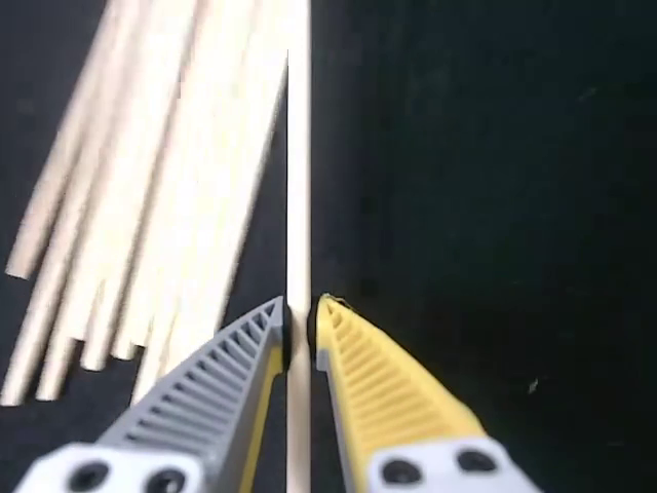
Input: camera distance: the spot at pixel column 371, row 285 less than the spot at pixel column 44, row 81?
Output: yes
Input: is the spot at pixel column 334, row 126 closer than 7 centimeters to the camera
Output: no
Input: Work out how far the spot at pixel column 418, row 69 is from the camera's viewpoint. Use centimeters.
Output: around 15.2 centimeters
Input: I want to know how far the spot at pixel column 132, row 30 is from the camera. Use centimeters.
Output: around 17.2 centimeters
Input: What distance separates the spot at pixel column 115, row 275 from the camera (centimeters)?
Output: around 16.2 centimeters
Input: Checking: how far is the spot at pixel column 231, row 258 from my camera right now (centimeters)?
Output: around 15.6 centimeters
